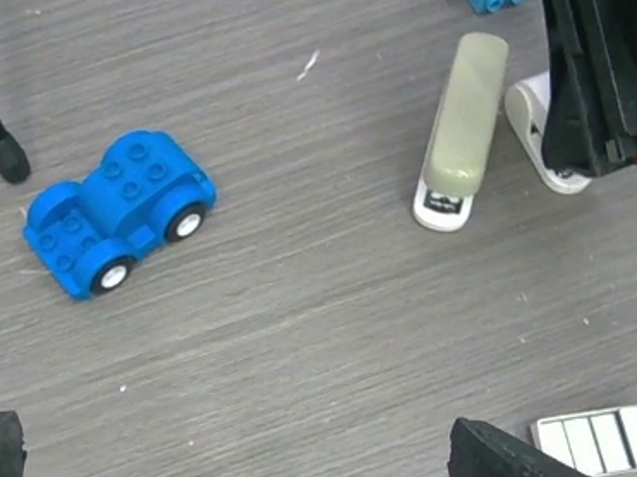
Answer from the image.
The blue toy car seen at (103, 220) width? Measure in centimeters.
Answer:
approximately 4.9cm
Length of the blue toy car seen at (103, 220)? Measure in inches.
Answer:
approximately 3.6in
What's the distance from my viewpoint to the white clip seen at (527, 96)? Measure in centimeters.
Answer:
approximately 39.2cm
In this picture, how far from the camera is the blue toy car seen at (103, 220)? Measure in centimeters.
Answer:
approximately 37.3cm
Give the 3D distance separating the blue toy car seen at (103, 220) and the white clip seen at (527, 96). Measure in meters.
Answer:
approximately 0.233m
